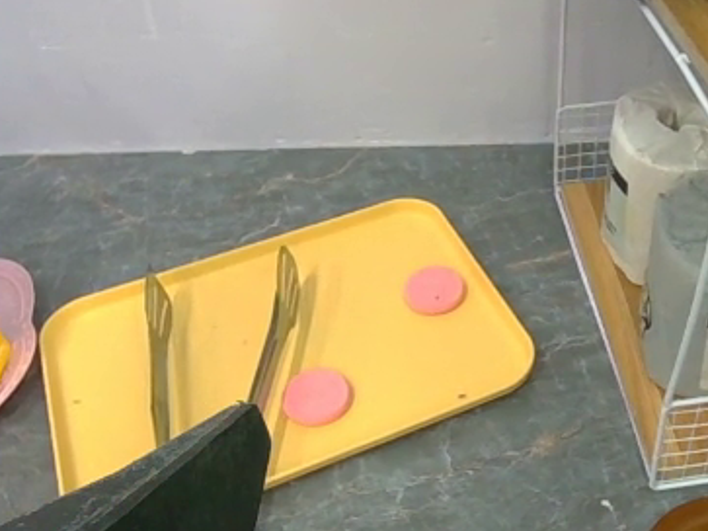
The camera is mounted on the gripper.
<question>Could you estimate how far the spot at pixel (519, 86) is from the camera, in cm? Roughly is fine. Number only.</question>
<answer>73</answer>
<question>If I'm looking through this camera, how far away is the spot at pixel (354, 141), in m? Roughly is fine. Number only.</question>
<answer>0.79</answer>
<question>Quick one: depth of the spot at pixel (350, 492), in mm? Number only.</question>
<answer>511</answer>
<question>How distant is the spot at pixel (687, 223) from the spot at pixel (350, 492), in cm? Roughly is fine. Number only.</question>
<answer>26</answer>
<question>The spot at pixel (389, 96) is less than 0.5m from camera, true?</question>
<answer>Nope</answer>
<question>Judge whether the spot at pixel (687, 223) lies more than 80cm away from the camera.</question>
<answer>Nope</answer>
